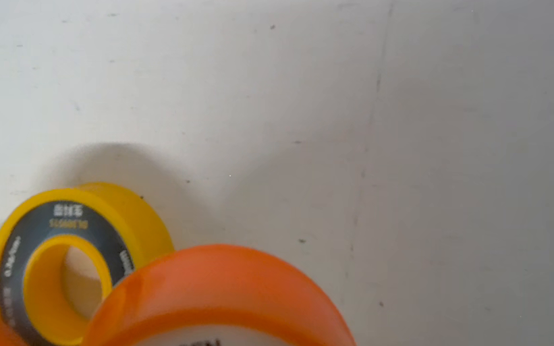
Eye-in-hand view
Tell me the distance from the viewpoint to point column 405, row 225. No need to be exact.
0.13 meters
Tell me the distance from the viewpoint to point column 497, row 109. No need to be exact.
0.12 meters
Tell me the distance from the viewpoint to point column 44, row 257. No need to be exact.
0.13 meters
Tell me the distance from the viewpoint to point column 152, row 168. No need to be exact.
0.14 meters
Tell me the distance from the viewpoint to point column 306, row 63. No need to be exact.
0.13 meters
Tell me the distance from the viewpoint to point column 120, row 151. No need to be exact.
0.14 meters
